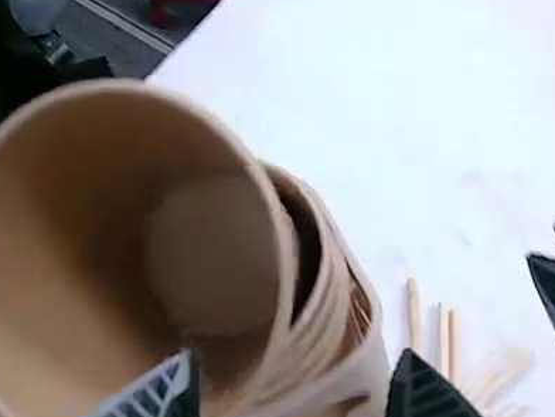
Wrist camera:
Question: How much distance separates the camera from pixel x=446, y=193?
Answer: 35.8 centimetres

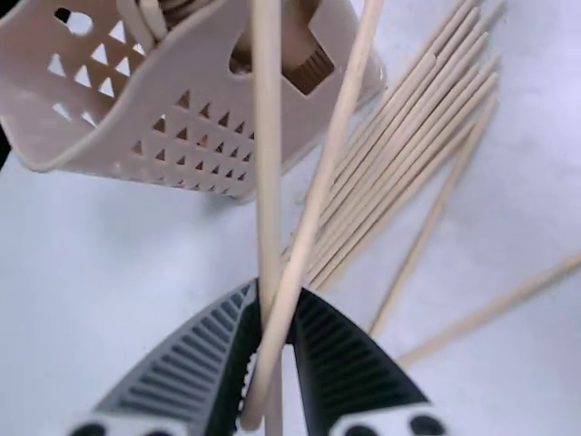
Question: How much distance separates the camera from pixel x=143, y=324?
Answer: 31.4 centimetres

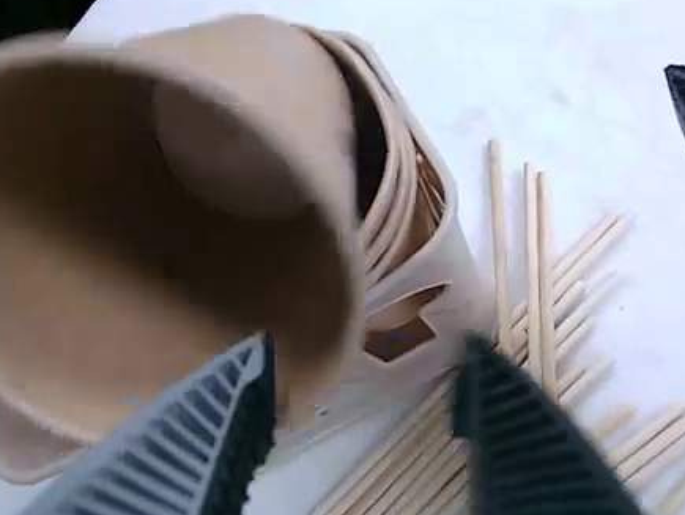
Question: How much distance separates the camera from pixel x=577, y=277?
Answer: 30.9 centimetres

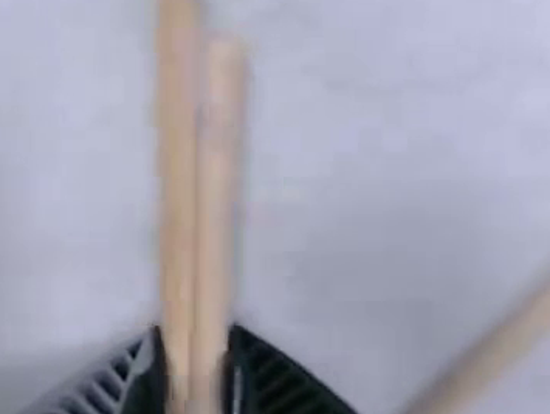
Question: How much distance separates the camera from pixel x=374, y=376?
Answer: 14.2 centimetres

